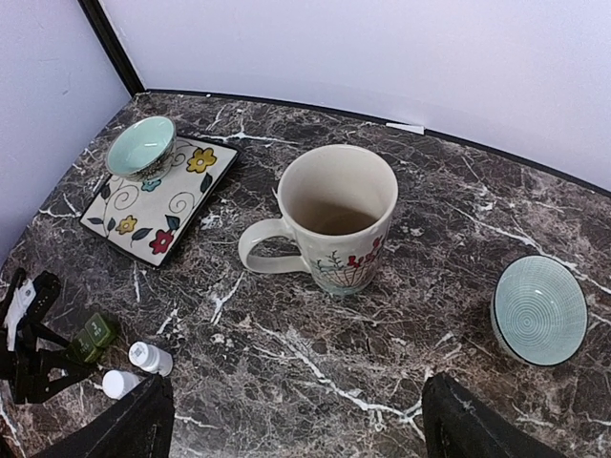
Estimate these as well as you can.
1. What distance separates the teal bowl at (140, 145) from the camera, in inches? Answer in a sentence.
The teal bowl at (140, 145) has a depth from the camera of 18.3 inches.
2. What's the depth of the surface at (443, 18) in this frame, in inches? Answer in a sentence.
The surface at (443, 18) is at a depth of 12.6 inches.
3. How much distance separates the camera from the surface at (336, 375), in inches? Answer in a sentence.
The camera is separated from the surface at (336, 375) by 11.8 inches.
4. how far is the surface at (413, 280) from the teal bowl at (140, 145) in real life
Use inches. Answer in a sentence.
The direct distance between the teal bowl at (140, 145) and the surface at (413, 280) works out to 17.2 inches.
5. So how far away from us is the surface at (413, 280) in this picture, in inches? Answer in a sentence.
Looking through the camera, the surface at (413, 280) is about 13.4 inches away.
